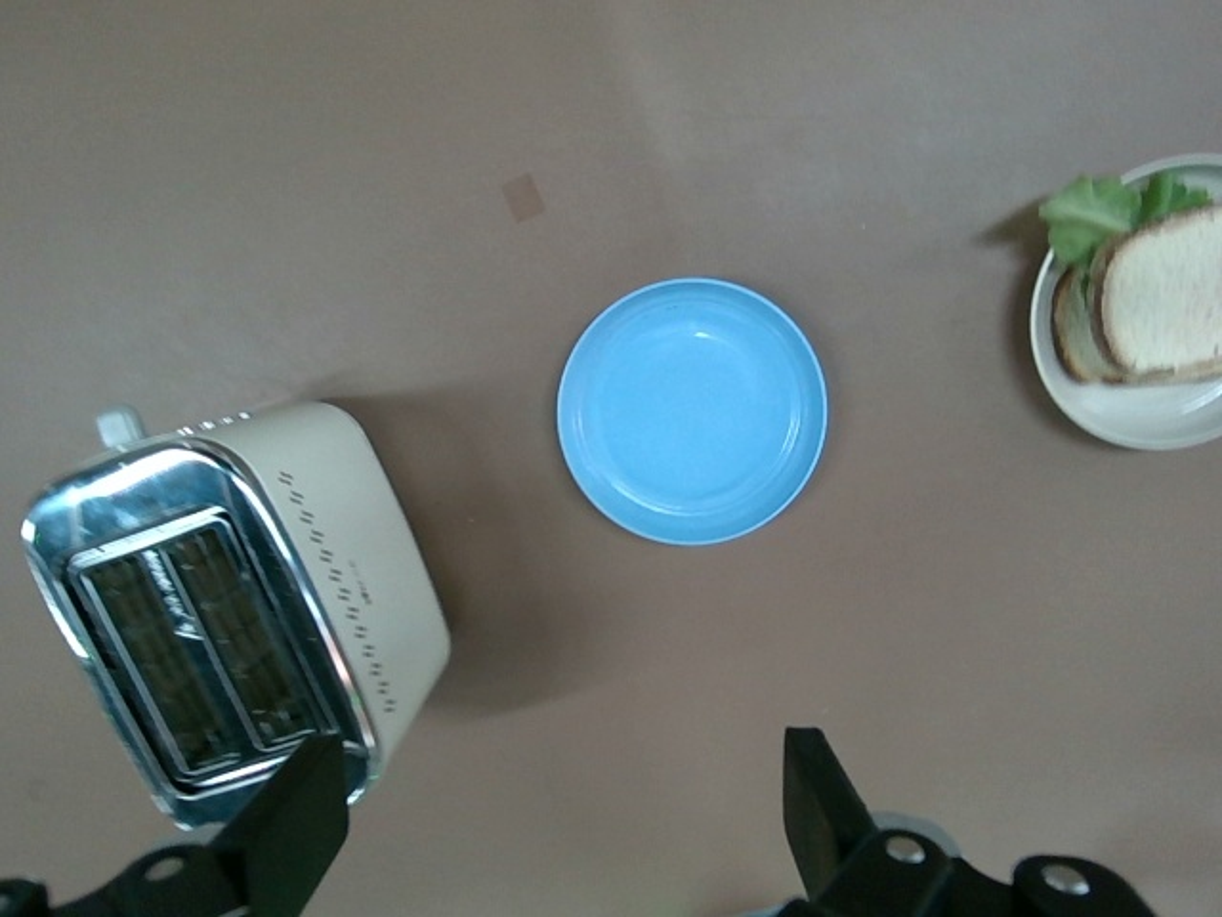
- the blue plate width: 19.8 centimetres
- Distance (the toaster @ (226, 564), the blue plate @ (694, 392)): 33.3 centimetres
